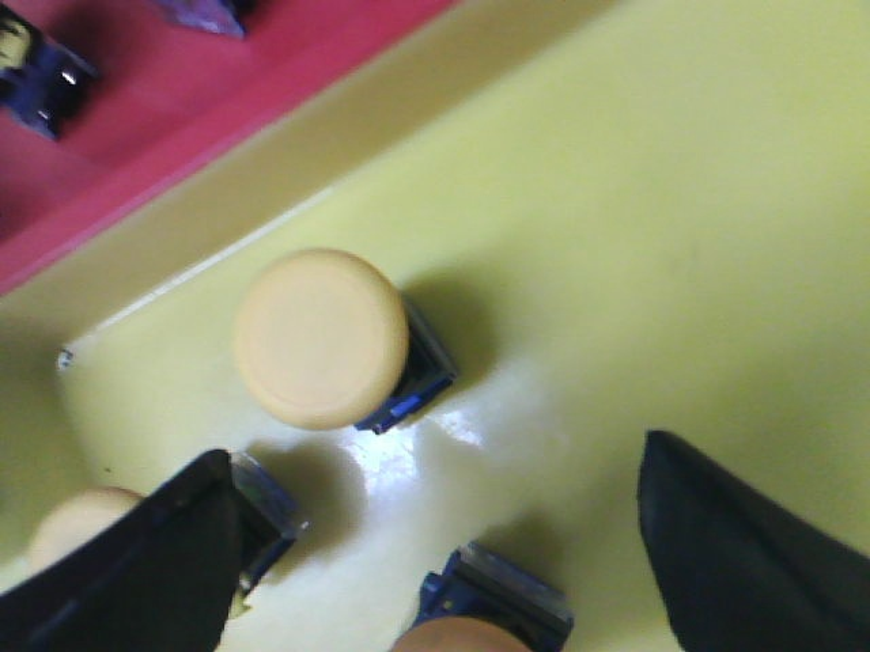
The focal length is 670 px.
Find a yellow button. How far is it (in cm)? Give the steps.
Pixel: (321, 326)
Opposite edges: (322, 249), (322, 428)
Apparent size = 428 − 249 = 179 px
Real size ≈ 3.8 cm
Depth = focal length × real size ÷ apparent size = 670 × 3.8 ÷ 179 = 14.2 cm
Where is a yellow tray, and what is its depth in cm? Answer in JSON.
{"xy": [615, 193], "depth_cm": 21.1}
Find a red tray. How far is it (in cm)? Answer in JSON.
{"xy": [182, 94], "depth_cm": 23.6}
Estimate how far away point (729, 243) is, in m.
0.203
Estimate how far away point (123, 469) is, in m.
0.227
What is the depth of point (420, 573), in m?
0.208
